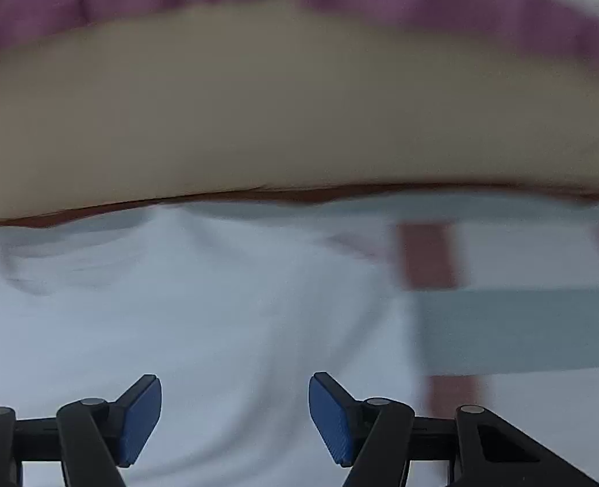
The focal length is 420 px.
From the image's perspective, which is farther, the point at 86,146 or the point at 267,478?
the point at 86,146

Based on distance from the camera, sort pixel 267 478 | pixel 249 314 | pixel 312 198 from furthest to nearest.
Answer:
pixel 312 198
pixel 249 314
pixel 267 478

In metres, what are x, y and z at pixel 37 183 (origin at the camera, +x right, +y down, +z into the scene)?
(-0.271, -0.071, 0.387)

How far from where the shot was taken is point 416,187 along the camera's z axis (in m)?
0.35

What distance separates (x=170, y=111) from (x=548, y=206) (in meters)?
0.33

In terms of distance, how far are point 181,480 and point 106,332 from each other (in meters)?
0.12

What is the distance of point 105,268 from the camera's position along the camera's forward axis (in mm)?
315

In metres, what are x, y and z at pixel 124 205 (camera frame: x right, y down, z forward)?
(-0.166, -0.039, 0.385)

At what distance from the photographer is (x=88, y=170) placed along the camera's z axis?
37.8 cm

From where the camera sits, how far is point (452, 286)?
270 mm

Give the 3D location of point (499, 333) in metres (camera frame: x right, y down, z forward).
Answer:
(0.125, 0.051, 0.241)

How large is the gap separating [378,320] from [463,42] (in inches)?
8.39

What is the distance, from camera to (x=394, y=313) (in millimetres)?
259

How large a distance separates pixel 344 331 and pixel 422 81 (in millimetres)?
199

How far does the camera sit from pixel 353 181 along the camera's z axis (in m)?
0.37

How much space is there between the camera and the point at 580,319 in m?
0.24

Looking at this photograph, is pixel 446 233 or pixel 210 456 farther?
pixel 446 233

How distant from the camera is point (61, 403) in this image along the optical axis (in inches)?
8.88

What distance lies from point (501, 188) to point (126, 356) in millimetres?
321

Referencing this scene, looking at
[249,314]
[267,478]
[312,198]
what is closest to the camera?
[267,478]

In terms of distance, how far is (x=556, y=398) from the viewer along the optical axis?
0.21 metres

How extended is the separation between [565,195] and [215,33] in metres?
0.32

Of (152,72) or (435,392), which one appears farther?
(152,72)
